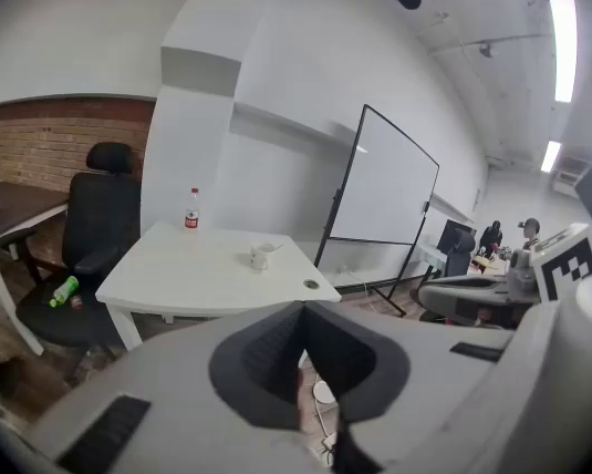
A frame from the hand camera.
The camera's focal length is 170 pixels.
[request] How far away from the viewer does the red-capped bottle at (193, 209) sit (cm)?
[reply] Close to 67.5 cm.
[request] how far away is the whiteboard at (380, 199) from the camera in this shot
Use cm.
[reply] Looks like 111.4 cm.
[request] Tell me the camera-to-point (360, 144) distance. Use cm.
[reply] Close to 87.7 cm.
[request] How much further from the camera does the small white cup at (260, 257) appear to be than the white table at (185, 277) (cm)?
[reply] Close to 14.6 cm.
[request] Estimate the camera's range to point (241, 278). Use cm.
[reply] Close to 55.1 cm.
